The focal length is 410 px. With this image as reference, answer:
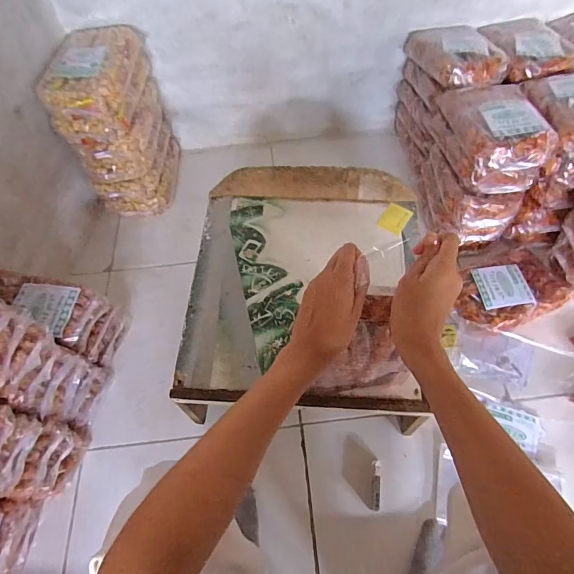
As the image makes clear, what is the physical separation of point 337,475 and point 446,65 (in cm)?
84.9

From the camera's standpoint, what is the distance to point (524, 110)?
2.530ft

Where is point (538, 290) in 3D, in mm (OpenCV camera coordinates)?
(515, 7, 827)

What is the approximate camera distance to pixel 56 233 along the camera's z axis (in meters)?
0.94

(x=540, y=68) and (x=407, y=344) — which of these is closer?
(x=407, y=344)

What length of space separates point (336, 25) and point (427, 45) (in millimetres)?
222

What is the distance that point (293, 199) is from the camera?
81.1 centimetres

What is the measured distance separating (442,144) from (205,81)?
2.010ft

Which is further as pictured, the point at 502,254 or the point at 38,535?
the point at 502,254

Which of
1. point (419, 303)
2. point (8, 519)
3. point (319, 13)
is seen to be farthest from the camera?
point (319, 13)

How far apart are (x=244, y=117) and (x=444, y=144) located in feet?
1.83

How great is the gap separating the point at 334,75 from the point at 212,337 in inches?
31.75

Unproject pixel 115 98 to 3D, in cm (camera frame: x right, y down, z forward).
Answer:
(-33.6, -37.0, 84.0)

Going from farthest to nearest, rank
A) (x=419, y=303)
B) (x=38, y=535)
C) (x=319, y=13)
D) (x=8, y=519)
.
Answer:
(x=319, y=13) → (x=38, y=535) → (x=8, y=519) → (x=419, y=303)

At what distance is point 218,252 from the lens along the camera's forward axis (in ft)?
2.45

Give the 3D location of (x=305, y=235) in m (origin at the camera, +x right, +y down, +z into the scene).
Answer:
(0.035, -0.094, 0.763)

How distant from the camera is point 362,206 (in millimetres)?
800

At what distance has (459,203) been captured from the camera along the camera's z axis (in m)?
0.83

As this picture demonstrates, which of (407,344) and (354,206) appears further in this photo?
(354,206)

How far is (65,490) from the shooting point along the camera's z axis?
70.0 centimetres

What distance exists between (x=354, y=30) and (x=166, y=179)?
58.3cm

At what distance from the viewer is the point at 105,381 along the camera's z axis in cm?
80.5

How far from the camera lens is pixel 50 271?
3.010ft
